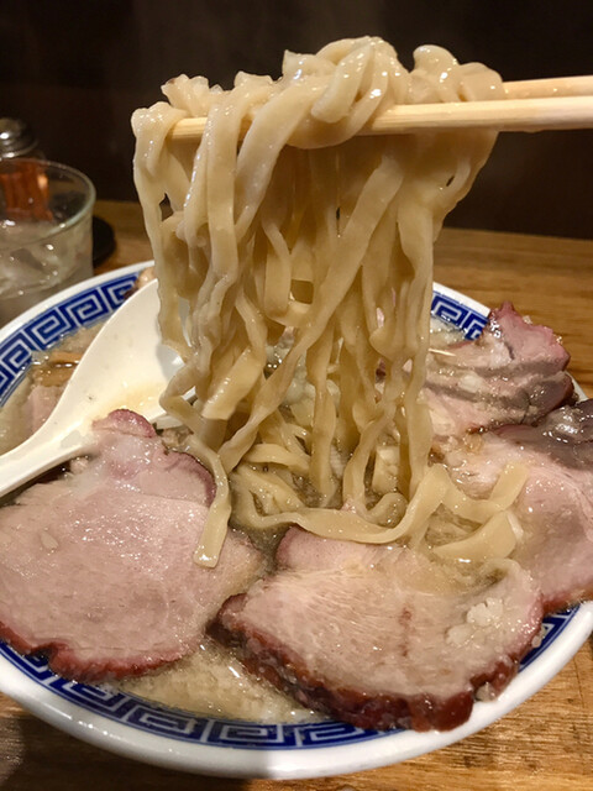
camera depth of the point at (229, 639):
25.2 cm.
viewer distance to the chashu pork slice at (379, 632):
25.1 cm.
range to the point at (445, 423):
31.7 cm.
